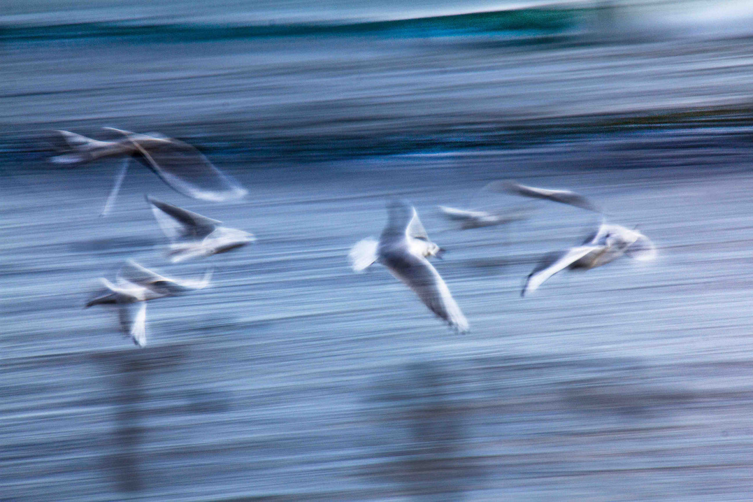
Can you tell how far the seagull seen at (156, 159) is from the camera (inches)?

About 131.9 inches.

